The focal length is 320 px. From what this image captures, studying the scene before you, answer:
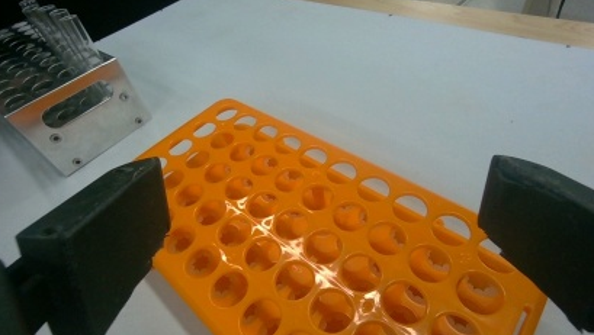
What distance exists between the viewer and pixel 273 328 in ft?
0.456

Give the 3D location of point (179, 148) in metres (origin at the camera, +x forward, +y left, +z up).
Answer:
(0.242, 0.090, 0.014)

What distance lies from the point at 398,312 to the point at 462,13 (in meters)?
0.451

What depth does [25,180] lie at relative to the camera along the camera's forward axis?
312mm

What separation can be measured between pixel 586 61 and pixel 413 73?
0.511 feet

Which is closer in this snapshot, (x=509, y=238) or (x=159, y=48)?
(x=509, y=238)

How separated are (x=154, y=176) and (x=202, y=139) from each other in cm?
15.6

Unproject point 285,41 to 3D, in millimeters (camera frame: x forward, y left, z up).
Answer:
(422, 15, 169)

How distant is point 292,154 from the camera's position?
0.679 ft

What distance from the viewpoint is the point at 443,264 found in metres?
0.148

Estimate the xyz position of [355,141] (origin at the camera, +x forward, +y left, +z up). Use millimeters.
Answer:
(275, -51, 23)

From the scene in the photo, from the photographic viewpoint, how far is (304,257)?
0.515 feet

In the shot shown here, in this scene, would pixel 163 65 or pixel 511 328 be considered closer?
pixel 511 328

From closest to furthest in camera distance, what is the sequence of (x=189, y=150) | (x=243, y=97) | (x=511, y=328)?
(x=511, y=328) → (x=189, y=150) → (x=243, y=97)

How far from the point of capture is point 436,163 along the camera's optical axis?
24.4cm

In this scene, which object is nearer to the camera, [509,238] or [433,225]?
[509,238]

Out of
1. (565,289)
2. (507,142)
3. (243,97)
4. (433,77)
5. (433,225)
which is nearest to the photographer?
(565,289)

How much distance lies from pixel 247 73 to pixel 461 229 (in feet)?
0.992

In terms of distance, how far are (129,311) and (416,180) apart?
21.7 cm

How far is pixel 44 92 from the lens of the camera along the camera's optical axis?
269mm

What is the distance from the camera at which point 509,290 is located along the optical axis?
132mm

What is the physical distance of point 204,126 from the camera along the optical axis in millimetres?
266
